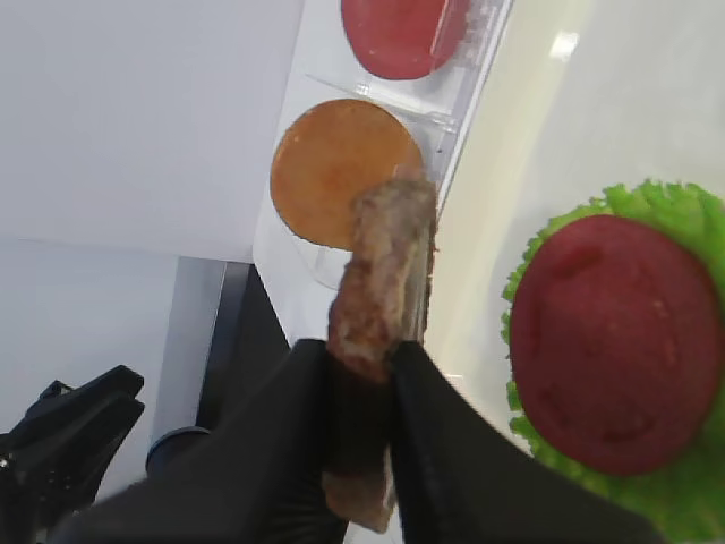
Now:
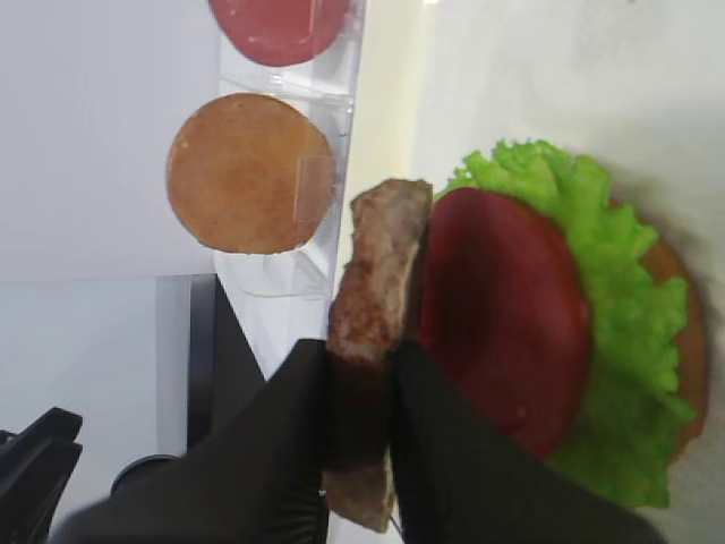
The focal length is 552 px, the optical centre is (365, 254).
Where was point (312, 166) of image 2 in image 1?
[405, 175]
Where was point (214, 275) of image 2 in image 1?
[250, 266]
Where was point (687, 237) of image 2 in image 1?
out of view
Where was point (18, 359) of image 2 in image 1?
[38, 319]
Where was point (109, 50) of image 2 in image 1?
[191, 37]
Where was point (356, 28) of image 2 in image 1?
[469, 56]
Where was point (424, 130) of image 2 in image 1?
[537, 158]
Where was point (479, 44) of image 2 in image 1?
[613, 90]
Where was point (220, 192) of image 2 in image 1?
[318, 186]
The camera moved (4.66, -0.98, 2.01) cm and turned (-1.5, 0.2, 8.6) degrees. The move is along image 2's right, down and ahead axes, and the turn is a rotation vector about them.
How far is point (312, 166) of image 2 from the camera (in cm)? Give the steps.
Match in image 1: (405, 175)
Lens distortion: small
Without the rotation = (405, 175) rotated by (1.5, -0.2, -8.6) degrees = (390, 155)
Parallax in x = 390 - 312 = 78 px
Pixels from centre = 390 - 365 = 25 px
Depth = (focal length · move right - pixels from centre · move ahead) / parallax = (552 · 4.66 - 25 · 2.01) / 78 = (2572.32 - 50.25) / 78 = 2522.07 / 78 = 32.3 cm
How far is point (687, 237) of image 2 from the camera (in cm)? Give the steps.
Match in image 1: out of view, so can't triangulate
Depth by eye ≈ 13.5 cm
